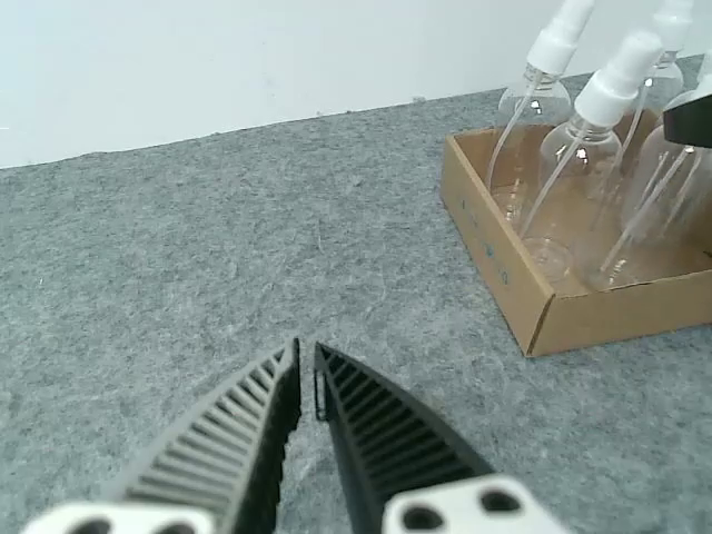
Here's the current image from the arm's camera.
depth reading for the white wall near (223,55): 43.7 centimeters
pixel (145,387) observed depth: 27.3 centimeters
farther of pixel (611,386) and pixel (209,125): pixel (209,125)
